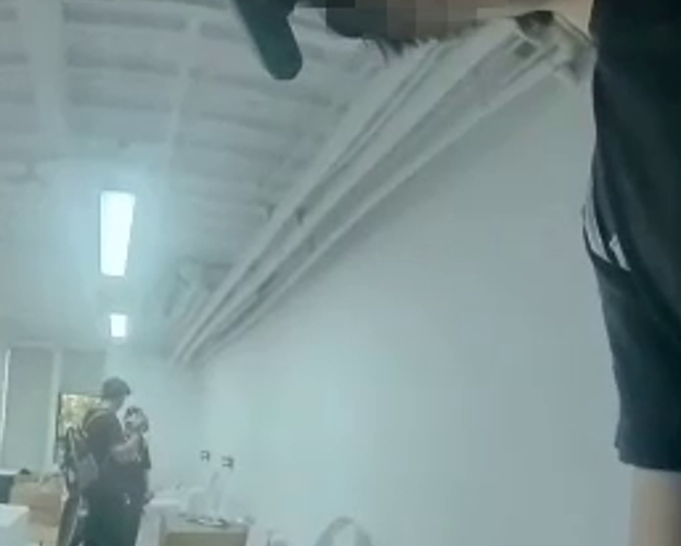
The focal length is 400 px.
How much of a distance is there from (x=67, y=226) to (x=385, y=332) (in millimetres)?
2308

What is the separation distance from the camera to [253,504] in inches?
115.40

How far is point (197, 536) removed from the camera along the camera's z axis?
225.6 centimetres

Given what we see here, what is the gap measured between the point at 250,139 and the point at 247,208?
2.191 feet

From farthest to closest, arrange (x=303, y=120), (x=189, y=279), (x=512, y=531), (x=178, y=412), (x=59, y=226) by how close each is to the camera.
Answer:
(x=178, y=412) > (x=189, y=279) > (x=59, y=226) > (x=303, y=120) > (x=512, y=531)

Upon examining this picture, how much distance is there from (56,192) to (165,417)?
3341 mm

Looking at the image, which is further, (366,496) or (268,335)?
(268,335)

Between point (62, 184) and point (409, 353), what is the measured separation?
2117 mm

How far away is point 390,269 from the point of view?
7.300 ft

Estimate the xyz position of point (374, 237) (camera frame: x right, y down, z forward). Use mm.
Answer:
(186, -194, 2395)

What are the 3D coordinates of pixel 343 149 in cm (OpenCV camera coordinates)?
(2.4, -49.8, 176.8)

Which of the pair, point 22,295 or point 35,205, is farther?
point 22,295

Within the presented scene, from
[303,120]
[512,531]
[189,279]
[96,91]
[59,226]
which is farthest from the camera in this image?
[189,279]

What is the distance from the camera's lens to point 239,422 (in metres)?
3.662

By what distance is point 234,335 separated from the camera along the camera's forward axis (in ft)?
14.161

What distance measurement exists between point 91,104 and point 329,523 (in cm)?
254.1

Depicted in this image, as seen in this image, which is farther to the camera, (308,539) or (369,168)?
(308,539)

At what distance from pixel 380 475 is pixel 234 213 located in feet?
6.268

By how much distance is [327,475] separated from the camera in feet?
7.251

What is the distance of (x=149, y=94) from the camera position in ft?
5.813

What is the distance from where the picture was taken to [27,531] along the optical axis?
2045mm

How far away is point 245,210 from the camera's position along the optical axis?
9.140 ft

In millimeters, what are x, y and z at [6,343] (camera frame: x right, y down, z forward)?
(-3813, 561, 3587)
